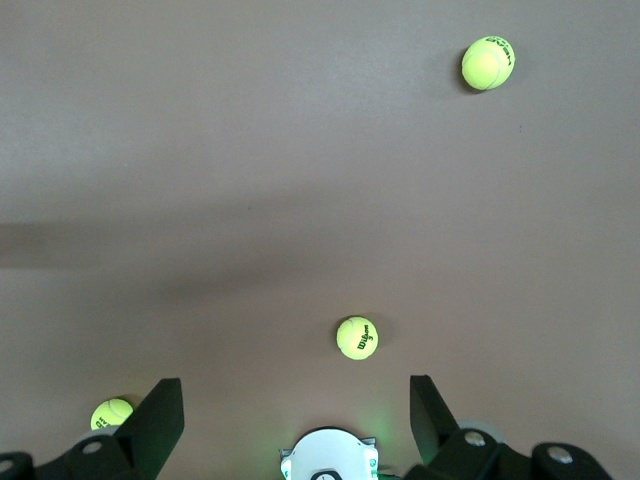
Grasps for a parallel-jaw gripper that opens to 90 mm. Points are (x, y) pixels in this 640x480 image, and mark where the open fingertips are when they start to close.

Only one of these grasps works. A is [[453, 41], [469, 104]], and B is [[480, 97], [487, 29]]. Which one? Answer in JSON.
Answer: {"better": "B", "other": "slips"}

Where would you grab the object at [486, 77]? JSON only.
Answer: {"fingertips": [[477, 32], [491, 96]]}

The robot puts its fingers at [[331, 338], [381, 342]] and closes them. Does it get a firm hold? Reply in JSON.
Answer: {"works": true}

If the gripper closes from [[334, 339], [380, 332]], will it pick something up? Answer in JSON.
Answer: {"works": true}

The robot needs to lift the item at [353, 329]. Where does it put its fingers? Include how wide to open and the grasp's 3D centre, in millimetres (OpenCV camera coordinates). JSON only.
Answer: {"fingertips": [[332, 340], [382, 332]], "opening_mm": 85, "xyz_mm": [58, 157, 642]}

